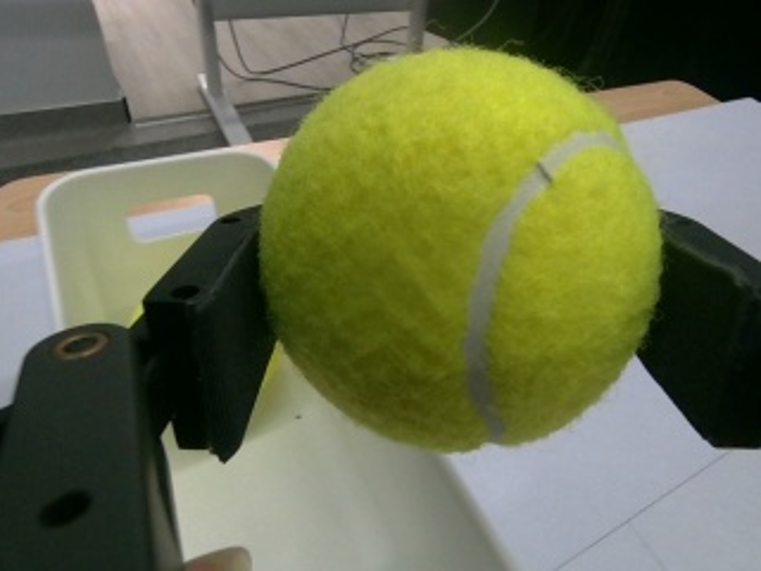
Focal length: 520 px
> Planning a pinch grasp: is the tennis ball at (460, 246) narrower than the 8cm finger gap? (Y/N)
Y
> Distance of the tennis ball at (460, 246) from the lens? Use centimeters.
7.0
